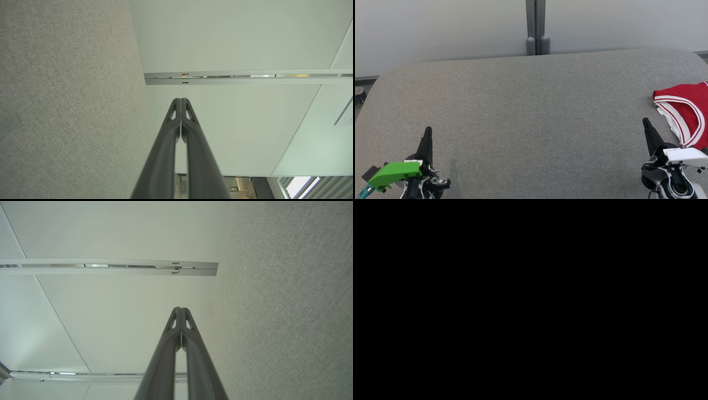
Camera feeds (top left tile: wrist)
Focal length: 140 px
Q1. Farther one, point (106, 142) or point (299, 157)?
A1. point (299, 157)

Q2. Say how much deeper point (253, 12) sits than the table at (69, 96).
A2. 384mm

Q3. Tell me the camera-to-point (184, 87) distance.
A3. 758mm

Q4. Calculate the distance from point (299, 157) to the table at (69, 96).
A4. 1515mm

